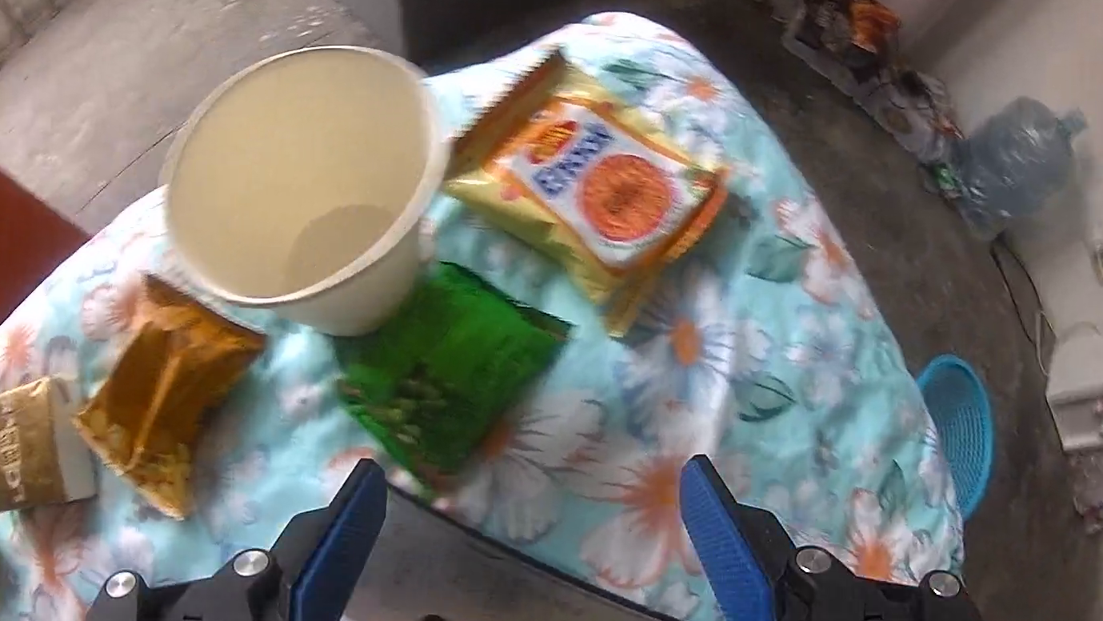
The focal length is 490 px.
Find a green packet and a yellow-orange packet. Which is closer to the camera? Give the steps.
Green packet: at (446, 367), depth ≈ 17.2 cm
Yellow-orange packet: at (597, 183), depth ≈ 19.2 cm
Compare the depths: 17.2 < 19.2
Closer: green packet
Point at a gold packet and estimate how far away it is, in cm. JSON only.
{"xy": [165, 393], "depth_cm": 14.3}
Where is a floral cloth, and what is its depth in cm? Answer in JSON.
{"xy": [693, 344], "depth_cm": 19.0}
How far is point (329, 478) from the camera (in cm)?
16.7
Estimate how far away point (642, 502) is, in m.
0.18
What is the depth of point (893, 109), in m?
0.86
